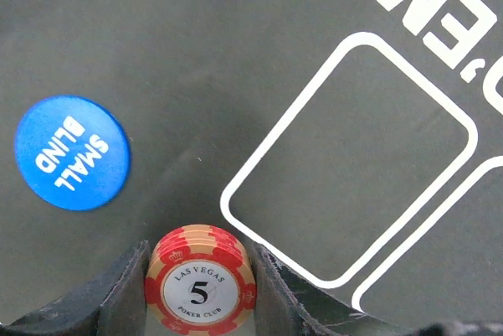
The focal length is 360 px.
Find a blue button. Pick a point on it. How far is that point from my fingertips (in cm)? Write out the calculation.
Where the fingertips would meet: at (199, 270), depth ≈ 14.8 cm
Blue button: at (73, 152), depth ≈ 15.4 cm
Ahead = object depth - fingertip depth = 15.4 - 14.8 = 0.6 cm
Right of the fingertips ≈ -5.4 cm
Down from the fingertips ≈ -4.9 cm
Distance = √(ahead² + right² + down²) = √(0.6² + (-5.4)² + (-4.9)²) = 7.3 cm
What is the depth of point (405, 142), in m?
0.150
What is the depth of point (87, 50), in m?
0.145
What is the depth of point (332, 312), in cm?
7.9
